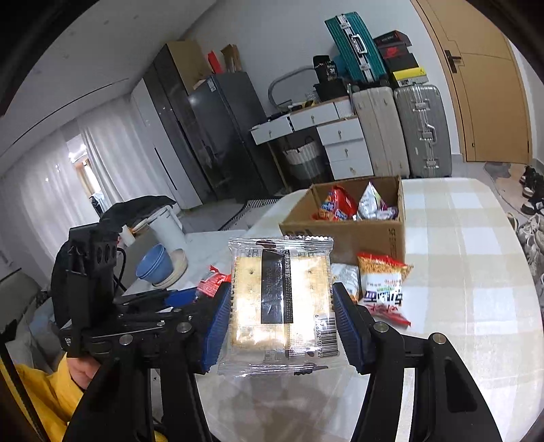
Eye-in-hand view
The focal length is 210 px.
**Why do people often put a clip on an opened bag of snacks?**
A clip keeps air and moisture out, so the snacks stay crisp for longer.

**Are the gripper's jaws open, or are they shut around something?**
They're closed around a clear plastic package, holding it up in front of the camera.

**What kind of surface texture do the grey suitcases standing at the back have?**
They have a ridged surface with raised lines running along the shell.

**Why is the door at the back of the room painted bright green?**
It isn't green; the door at the back is a light brown, wood-like colour.

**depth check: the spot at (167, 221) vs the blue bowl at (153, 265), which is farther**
The spot at (167, 221)

